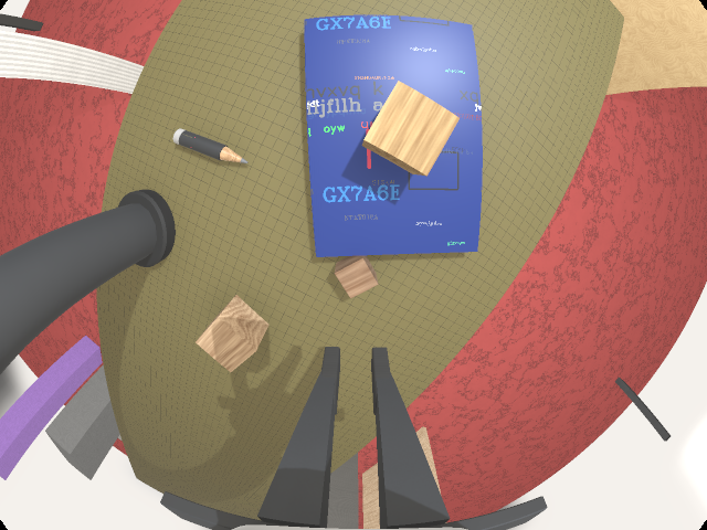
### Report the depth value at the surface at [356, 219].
Close to 232 millimetres.

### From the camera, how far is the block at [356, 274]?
Around 242 millimetres.

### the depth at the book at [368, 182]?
It's roughly 221 millimetres from the lens.

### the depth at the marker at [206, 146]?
It's 212 millimetres away.

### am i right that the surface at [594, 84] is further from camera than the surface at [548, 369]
nope

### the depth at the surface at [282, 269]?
That's 273 millimetres.

